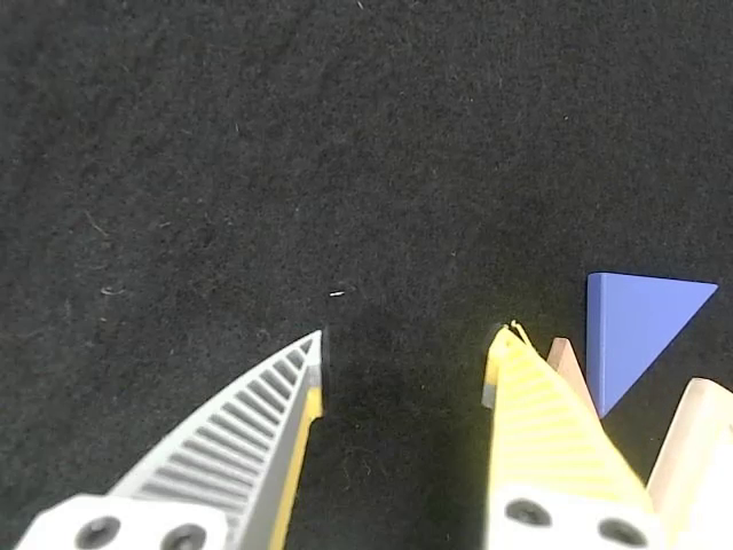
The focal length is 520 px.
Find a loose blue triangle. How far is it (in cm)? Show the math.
Location: (636, 327)
Endpoints: (586, 287), (661, 353)
Apparent size = √((661 − 586)² + (353 − 287)²) = 100 px
True size ≈ 3.2 cm
Distance = focal length × true size ÷ apparent size = 520 × 3.2 ÷ 100 = 16.6 cm
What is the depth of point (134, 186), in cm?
14.8
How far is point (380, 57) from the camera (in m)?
0.168
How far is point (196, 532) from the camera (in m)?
0.070
